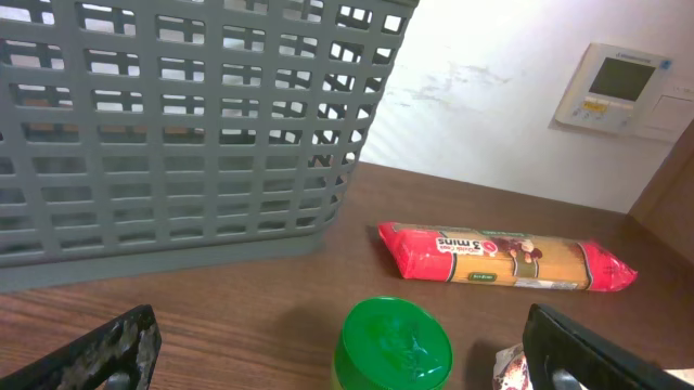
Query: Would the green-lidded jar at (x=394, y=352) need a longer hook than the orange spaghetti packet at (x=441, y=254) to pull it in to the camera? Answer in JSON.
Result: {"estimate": "no"}
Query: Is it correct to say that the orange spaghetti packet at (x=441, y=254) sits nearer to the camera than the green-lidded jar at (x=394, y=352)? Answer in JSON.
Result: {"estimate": "no"}
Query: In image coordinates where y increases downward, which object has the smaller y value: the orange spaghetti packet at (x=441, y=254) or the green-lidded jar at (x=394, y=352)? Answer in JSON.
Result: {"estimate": "the orange spaghetti packet"}
